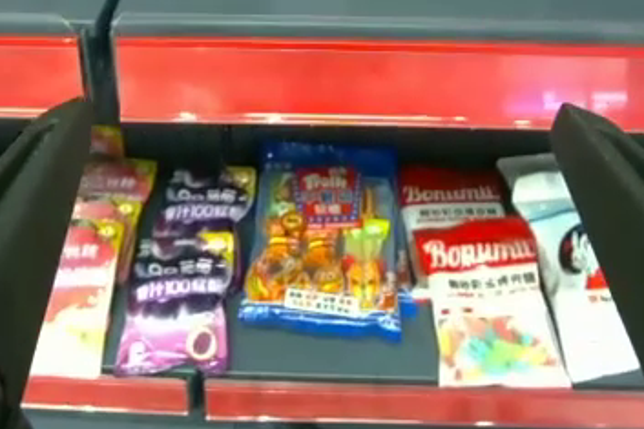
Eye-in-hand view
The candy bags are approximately 15 centimeters in width.
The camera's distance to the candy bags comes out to 63 centimeters.
